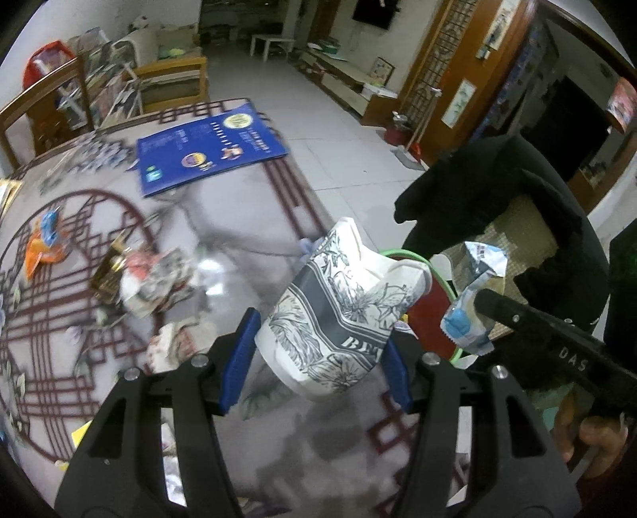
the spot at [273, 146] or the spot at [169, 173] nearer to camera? The spot at [169, 173]
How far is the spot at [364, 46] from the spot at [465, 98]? 1.621 metres
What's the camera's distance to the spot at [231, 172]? 0.366 metres
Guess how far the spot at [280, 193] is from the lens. 0.365 metres
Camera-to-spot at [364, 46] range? 2.274 metres
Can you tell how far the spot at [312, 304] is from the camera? 0.105 metres
